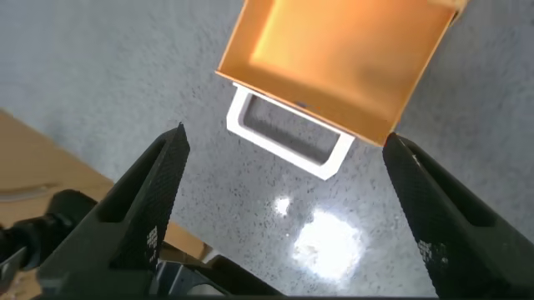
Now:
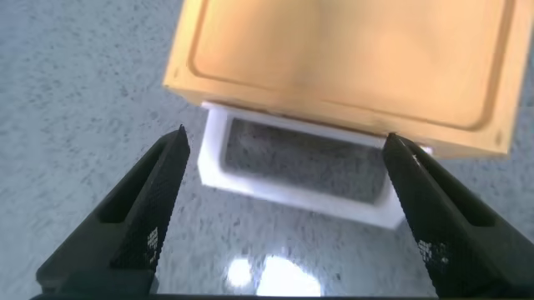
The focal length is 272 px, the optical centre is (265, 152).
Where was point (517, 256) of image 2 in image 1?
on the gripper
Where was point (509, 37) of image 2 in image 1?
out of view
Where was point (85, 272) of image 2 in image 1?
on the gripper
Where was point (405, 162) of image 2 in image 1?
on the gripper
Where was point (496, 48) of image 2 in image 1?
out of view
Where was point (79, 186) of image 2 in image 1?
[193, 40]
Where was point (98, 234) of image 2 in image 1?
on the gripper
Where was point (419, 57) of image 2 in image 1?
out of view
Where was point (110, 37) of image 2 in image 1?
out of view
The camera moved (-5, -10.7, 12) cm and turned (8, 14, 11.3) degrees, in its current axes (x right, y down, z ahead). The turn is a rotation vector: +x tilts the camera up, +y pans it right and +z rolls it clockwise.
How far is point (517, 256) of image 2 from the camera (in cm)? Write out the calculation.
Match in image 1: it moves with the camera, so can't triangulate
Depth by eye ≈ 6.6 cm
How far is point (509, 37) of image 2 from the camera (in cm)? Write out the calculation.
Match in image 1: out of view, so can't triangulate
Depth by eye ≈ 14.6 cm
